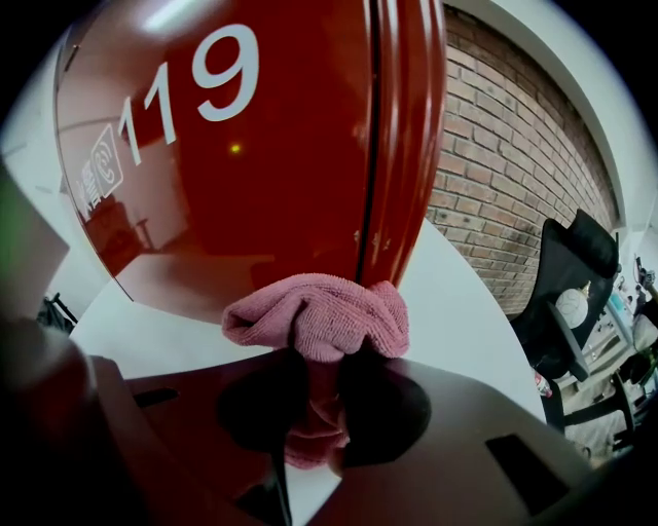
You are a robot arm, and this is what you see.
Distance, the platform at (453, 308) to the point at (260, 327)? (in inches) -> 8.2
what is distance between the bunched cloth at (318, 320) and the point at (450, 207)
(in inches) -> 22.9
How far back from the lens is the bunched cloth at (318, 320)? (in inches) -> 3.0
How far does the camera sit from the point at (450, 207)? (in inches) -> 16.4
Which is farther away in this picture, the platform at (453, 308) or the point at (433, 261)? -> point at (433, 261)
